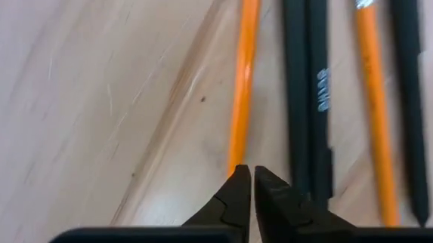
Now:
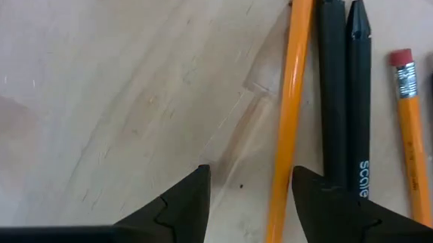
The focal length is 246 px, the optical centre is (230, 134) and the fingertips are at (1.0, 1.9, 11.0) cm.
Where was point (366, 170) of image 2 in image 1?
[324, 79]
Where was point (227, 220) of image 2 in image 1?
[189, 139]
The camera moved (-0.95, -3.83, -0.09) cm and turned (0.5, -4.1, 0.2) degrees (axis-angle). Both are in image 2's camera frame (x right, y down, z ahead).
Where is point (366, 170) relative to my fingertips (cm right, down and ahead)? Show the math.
Match in image 1: (324, 79)
Lens distortion: small
With the camera's turn undone = (324, 79) rotated by (-0.5, 4.1, -0.2) degrees = (344, 79)
Parallax in y = 79 - 170 = -91 px
Pixels from centre = 79 - 134 = -55 px
Depth = (focal length * move down - pixels from centre * move ahead) / parallax = (246 * (-3.83) - (-55) * (-0.09)) / (-91) = (-942.18 - 4.95) / (-91) = -947.13 / (-91) = 10.4 cm
Right of the camera = (x - centre x) * depth / focal length = (366 - 230) * 10.4 / 246 = 5.7 cm
Down from the camera = (y - centre y) * depth / focal length = (170 - 134) * 10.4 / 246 = 1.5 cm
Offset = (right, down, depth) - fingertips = (5.7, 1.5, 10.4) - (1.0, 1.9, 11.0) = (4.7, -0.4, -0.6) cm
Between the fingers? maybe
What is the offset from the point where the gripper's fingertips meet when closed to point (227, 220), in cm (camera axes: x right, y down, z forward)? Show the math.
Match in image 1: (189, 139)
Lens distortion: small
With the camera's turn undone = (189, 139) rotated by (-0.5, 4.1, -0.2) degrees = (207, 141)
Parallax in y = 141 - 220 = -79 px
Pixels from centre = 141 - 134 = 7 px
Depth = (focal length * move down - pixels from centre * move ahead) / parallax = (246 * (-3.83) - 7 * (-0.09)) / (-79) = (-942.18 - (-0.63)) / (-79) = -941.55 / (-79) = 11.9 cm
Right of the camera = (x - centre x) * depth / focal length = (227 - 230) * 11.9 / 246 = -0.1 cm
Down from the camera = (y - centre y) * depth / focal length = (220 - 134) * 11.9 / 246 = 4.2 cm
Offset = (right, down, depth) - fingertips = (-0.1, 4.2, 11.9) - (1.0, 1.9, 11.0) = (-1.1, 2.3, 0.9) cm
Between the fingers? no
